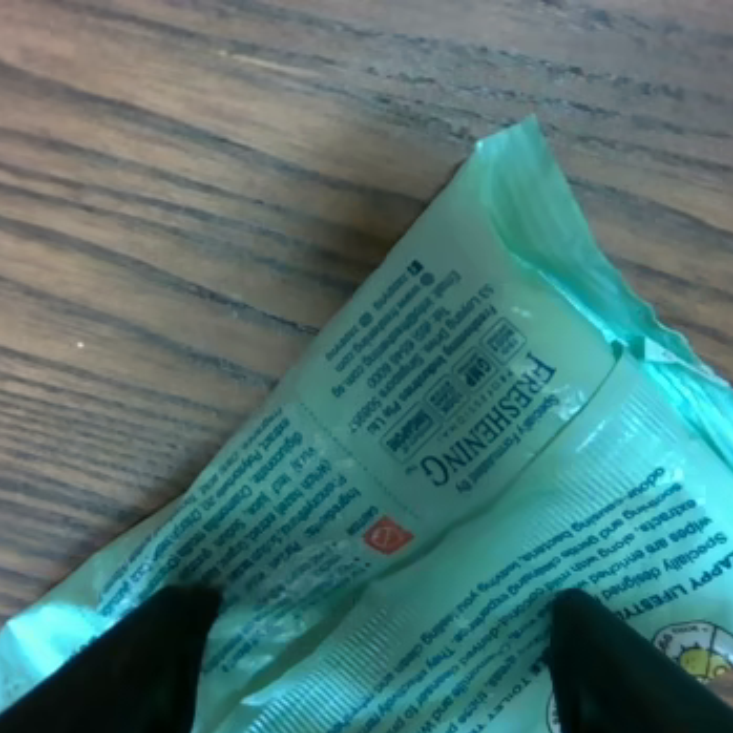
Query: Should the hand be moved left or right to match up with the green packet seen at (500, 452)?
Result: The answer is right.
